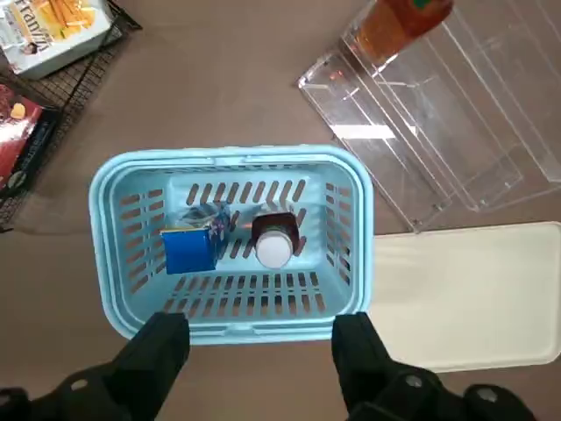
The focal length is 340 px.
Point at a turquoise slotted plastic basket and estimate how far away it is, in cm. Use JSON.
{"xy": [238, 303], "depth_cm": 47.9}
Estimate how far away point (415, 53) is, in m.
0.53
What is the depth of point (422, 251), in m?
0.58
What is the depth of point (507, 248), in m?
0.58
